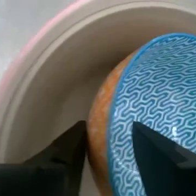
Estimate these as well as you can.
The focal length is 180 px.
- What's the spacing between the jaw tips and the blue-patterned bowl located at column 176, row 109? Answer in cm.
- The gap is 5.7 cm.
